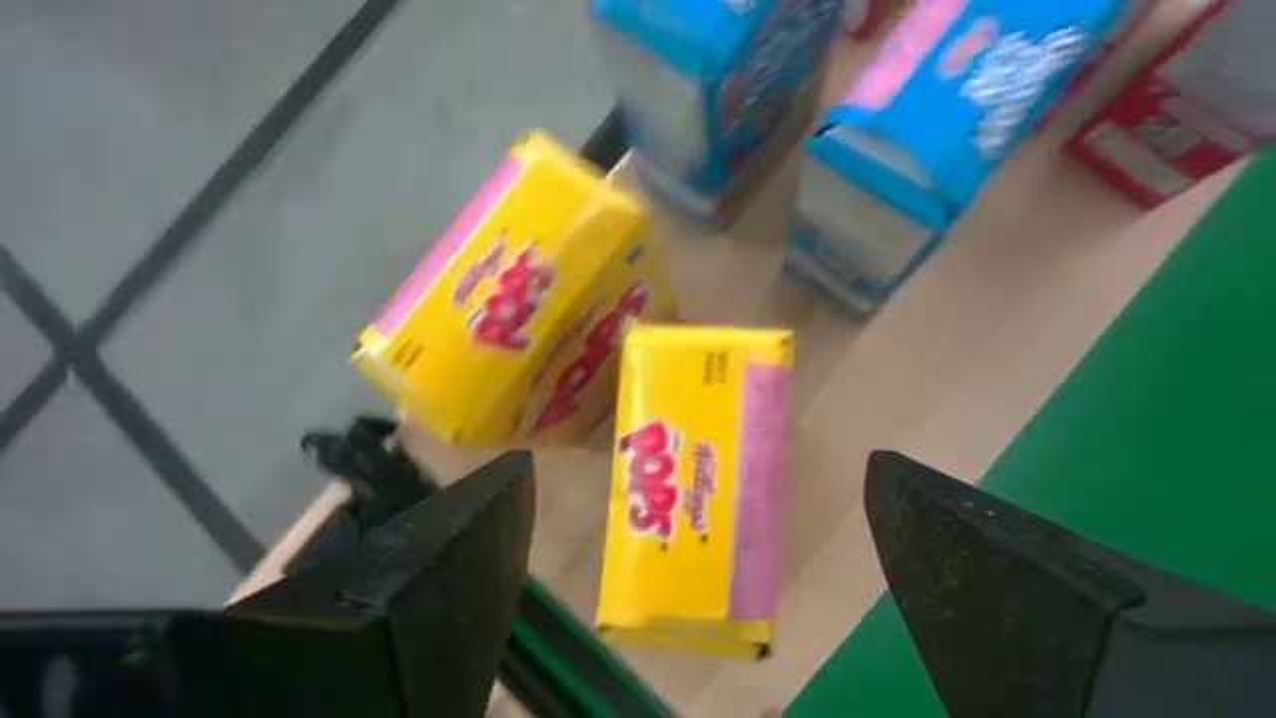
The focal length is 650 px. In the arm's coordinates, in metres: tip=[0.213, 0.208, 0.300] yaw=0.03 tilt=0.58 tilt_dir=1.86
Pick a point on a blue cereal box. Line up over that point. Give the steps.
Blue cereal box: pixel (977, 62)
Where the gripper would land: (715, 483)
Offset right in the image: about 0.062 m
Offset up in the image: about 0.092 m
Image right, in the arm's axes = (cos(yaw), sin(yaw)) = (cos(0.03), sin(0.03)) = (1.000, 0.030)
Image up, in the arm's axes = (-sin(yaw), cos(yaw)) = (-0.030, 1.000)
Move = offset right * image right + offset up * image up = 0.062 * (1.000, 0.030) + 0.092 * (-0.030, 1.000) = (0.059, 0.094) m
New position = tip + move = (0.213, 0.208) + (0.059, 0.094) = (0.272, 0.302) m
Length of the move = sqrt(0.059^2 + 0.094^2) = 0.111 m
Lined up to begin with (within 0.02 m)? 0.111 >= 0.02, so no
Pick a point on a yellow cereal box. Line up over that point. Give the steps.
Yellow cereal box: pixel (688, 597)
Where the gripper would land: (715, 483)
Offset right in the image: about -0.007 m
Offset up in the image: about -0.024 m
Image right, in the arm's axes = (cos(yaw), sin(yaw)) = (cos(0.03), sin(0.03)) = (1.000, 0.030)
Image up, in the arm's axes = (-sin(yaw), cos(yaw)) = (-0.030, 1.000)
Move = offset right * image right + offset up * image up = -0.007 * (1.000, 0.030) + (-0.024) * (-0.030, 1.000) = (-0.006, -0.024) m
New position = tip + move = (0.213, 0.208) + (-0.006, -0.024) = (0.207, 0.184) m
Length of the move = sqrt((-0.006)^2 + (-0.024)^2) = 0.025 m
Lined up to begin with (within 0.02 m)? 0.025 >= 0.02, so no
